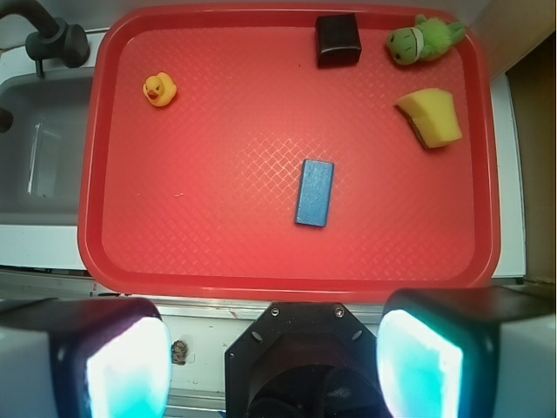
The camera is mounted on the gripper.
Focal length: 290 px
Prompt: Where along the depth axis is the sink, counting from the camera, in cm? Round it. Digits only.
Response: 31

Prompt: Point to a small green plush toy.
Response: (424, 41)

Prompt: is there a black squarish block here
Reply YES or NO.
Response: YES

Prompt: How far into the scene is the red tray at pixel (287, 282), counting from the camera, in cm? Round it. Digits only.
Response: 27

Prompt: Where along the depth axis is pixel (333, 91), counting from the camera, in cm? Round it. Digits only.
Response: 29

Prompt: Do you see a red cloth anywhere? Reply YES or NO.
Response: NO

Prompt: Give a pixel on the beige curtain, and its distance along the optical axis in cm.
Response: not found

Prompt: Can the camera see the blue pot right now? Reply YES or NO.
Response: NO

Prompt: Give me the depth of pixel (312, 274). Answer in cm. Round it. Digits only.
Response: 28

